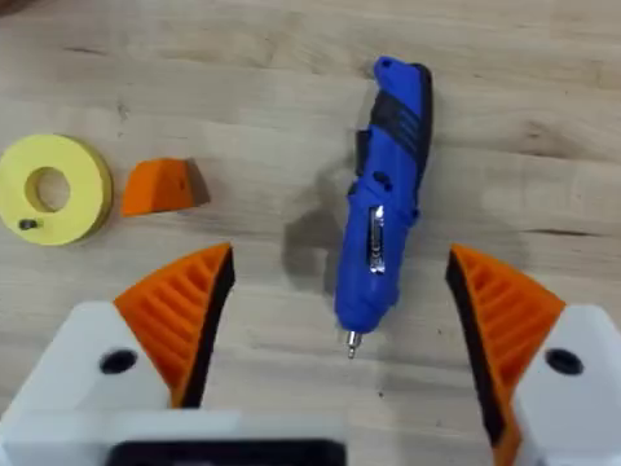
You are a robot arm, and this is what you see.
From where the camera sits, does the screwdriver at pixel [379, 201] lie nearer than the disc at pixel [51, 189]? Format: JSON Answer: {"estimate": true}
